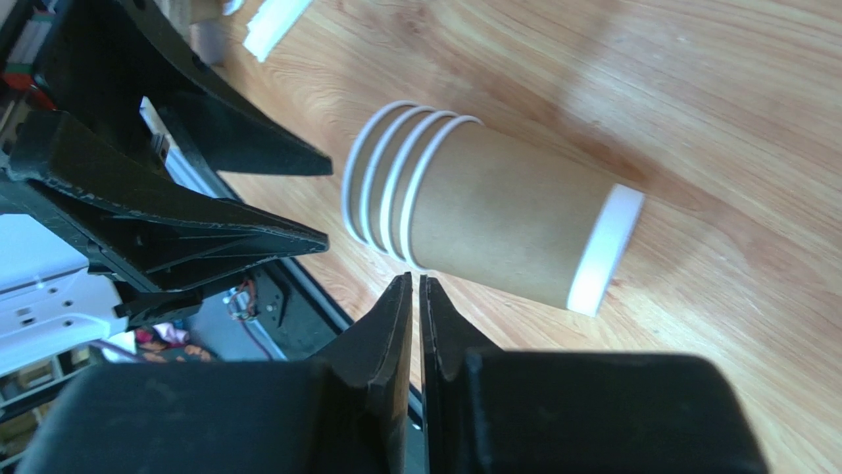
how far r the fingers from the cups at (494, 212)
5.7 cm.
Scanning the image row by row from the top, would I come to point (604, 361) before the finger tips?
No.
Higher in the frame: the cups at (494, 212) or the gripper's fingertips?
The cups at (494, 212).
